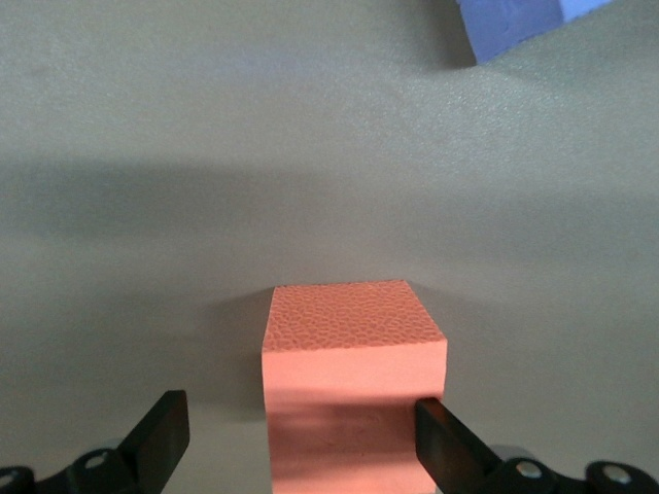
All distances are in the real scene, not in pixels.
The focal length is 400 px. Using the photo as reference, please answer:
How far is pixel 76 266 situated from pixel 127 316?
0.100 ft

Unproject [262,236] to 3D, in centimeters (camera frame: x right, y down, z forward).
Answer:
(-3.0, -0.5, 17.4)

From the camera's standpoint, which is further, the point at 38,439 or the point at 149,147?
the point at 38,439

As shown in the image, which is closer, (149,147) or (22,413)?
(149,147)

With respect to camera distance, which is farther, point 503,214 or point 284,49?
point 503,214

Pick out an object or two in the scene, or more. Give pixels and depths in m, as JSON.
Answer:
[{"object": "orange block", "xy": [353, 373], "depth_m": 0.130}]

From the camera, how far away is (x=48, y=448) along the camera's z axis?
19.4 centimetres

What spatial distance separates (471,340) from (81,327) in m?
0.182

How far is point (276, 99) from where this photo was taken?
161 millimetres

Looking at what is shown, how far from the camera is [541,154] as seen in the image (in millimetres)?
172

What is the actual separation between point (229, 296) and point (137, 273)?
41 mm

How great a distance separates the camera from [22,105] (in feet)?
0.512

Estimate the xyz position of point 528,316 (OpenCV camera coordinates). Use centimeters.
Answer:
(9.4, 3.3, 19.0)

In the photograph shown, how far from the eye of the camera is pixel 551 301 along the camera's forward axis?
18.9 centimetres

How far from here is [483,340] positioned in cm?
19.2

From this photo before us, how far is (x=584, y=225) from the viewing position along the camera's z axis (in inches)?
7.10

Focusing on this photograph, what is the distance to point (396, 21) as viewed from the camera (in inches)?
6.14

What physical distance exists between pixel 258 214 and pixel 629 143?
0.540ft
